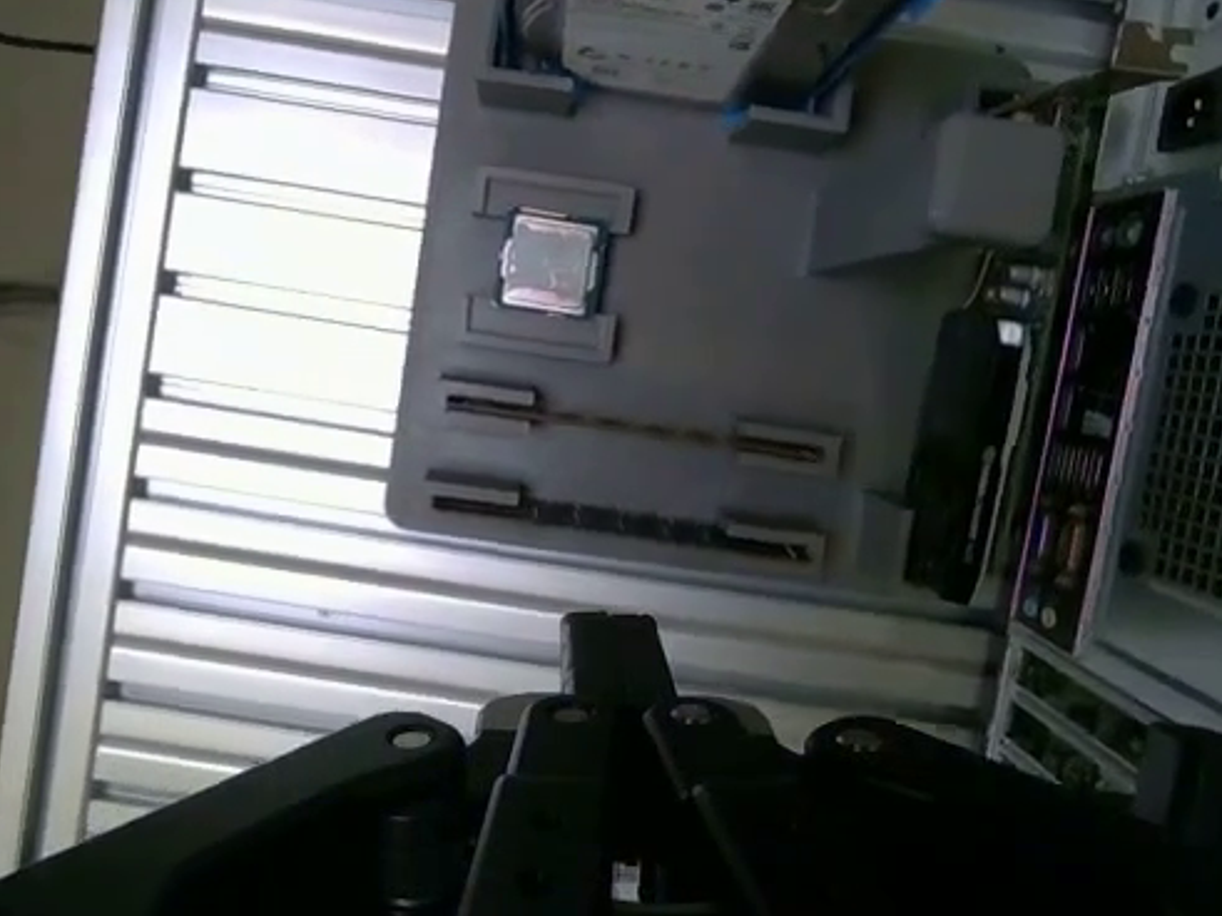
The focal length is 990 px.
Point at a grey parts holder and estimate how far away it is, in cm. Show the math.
Pixel: (722, 416)
Opposite edges: (689, 565), (753, 116)
Size in pixels = √((753 - 689)² + (565 - 116)²) = 454 px
Actual size ≈ 16.3 cm
Depth = focal length × actual size / size in pixels = 990 × 16.3 / 454 = 35.5 cm
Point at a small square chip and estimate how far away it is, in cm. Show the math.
Pixel: (551, 255)
Opposite edges: (500, 255), (601, 272)
Size in pixels = √((601 - 500)² + (272 - 255)²) = 102 px
Actual size ≈ 3.6 cm
Depth = focal length × actual size / size in pixels = 990 × 3.6 / 102 = 34.9 cm
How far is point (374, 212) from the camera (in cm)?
37.0
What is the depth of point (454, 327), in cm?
35.9
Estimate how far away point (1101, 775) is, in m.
0.31
